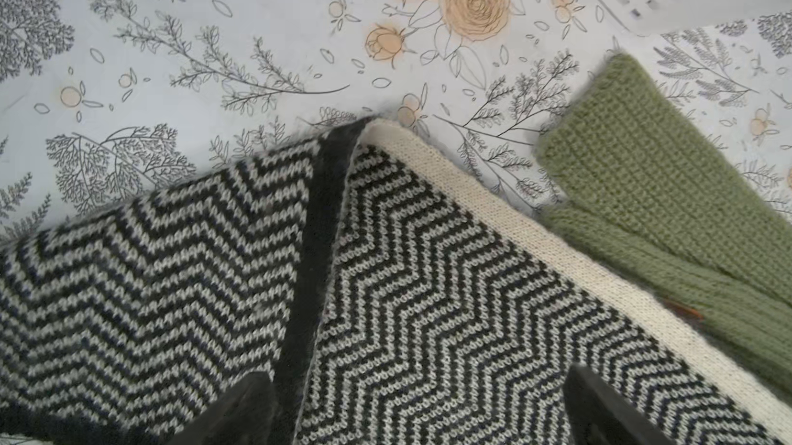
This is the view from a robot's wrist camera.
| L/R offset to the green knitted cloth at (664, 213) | 15 cm right |
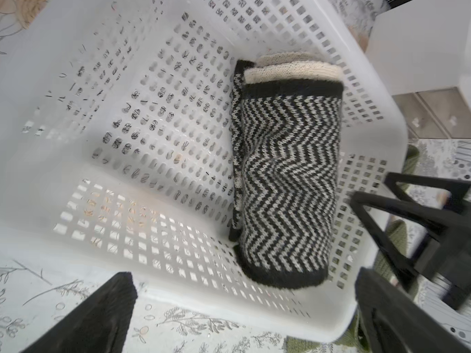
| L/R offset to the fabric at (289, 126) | 5 cm right |
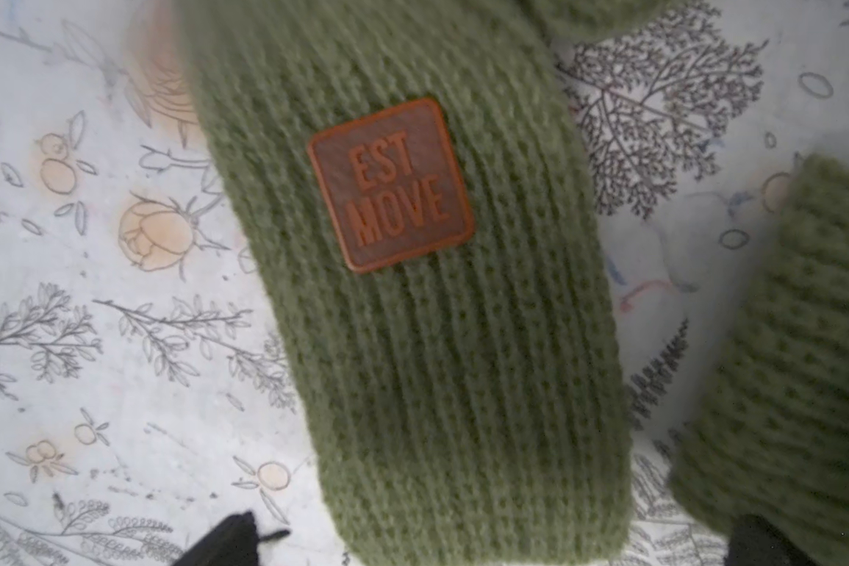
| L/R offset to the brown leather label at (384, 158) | 2 cm left |
